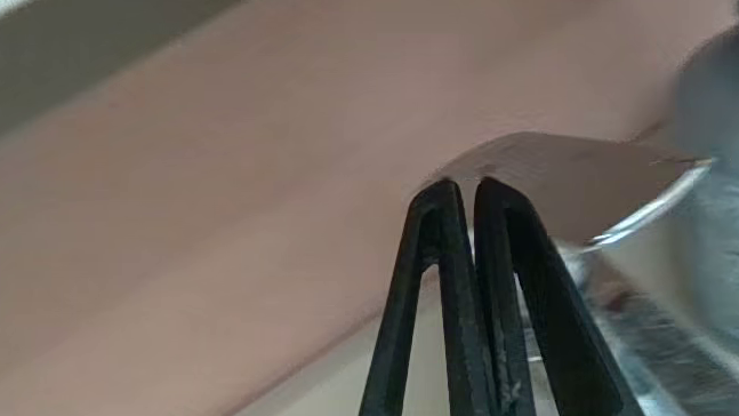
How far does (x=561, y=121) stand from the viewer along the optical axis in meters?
0.306

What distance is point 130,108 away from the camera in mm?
229

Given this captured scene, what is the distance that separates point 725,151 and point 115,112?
7.66 inches

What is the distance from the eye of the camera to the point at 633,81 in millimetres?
310

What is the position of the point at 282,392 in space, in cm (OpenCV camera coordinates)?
(-3.6, 7.7, 30.5)

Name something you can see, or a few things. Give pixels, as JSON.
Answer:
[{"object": "chrome faucet lever", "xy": [572, 181]}]

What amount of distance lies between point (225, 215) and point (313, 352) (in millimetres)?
79

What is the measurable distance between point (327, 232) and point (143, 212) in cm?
6.9

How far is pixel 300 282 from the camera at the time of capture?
288mm

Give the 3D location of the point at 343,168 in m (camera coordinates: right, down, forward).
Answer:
(-0.009, -0.014, 0.272)

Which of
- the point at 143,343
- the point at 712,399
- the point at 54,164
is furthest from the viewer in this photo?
the point at 143,343

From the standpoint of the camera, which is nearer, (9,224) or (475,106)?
(9,224)

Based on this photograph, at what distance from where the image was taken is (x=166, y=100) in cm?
23.2

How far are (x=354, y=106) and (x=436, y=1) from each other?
0.046m

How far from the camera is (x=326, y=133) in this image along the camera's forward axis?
0.857 ft

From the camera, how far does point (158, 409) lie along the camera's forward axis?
0.286m

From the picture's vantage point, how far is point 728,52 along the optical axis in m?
0.239
